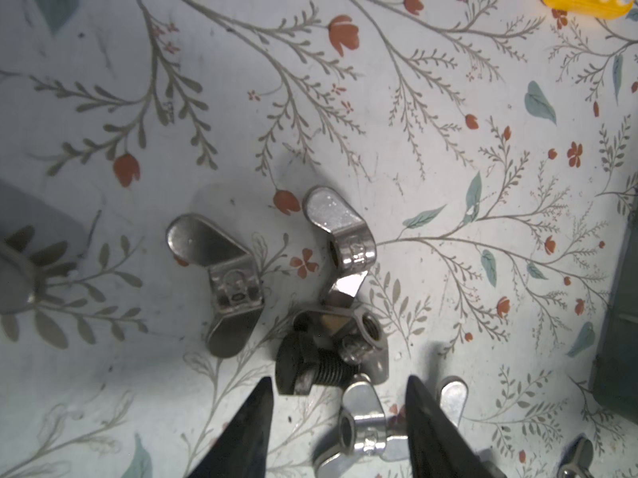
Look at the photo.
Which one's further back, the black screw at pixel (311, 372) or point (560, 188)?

point (560, 188)

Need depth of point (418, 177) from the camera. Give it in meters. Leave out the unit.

0.135

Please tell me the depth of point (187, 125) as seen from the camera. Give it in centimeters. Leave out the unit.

10.5

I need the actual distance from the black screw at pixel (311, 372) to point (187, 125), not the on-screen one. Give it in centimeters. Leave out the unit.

9.9

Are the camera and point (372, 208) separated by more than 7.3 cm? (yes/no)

Yes.

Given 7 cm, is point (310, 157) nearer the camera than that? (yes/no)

No.

